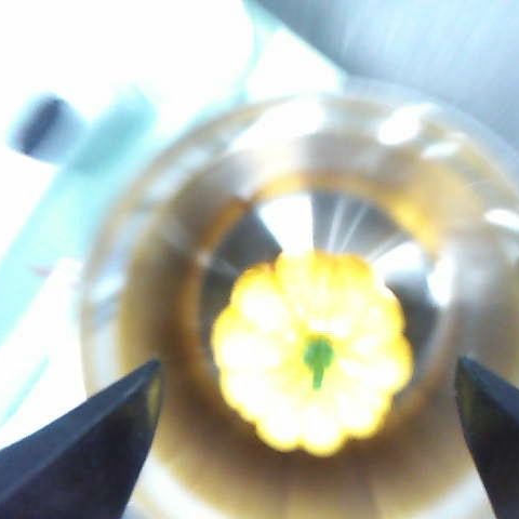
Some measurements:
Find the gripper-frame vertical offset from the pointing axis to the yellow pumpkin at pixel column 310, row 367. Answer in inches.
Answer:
1.2 in down.
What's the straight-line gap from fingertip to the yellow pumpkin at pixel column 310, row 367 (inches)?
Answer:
2.3 in.
